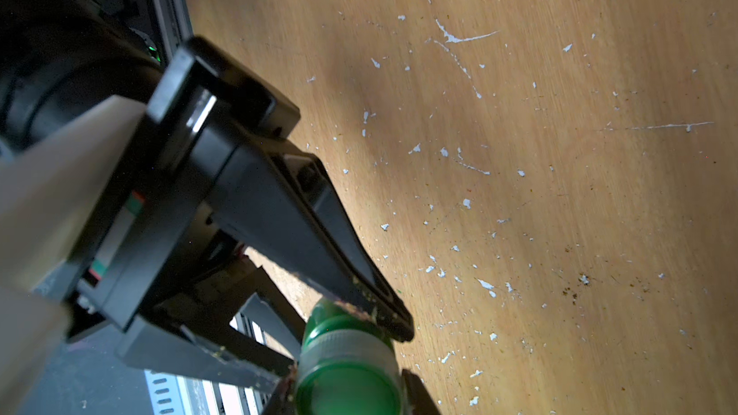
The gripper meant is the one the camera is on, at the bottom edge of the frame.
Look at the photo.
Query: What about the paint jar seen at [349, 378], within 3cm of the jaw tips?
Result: Yep
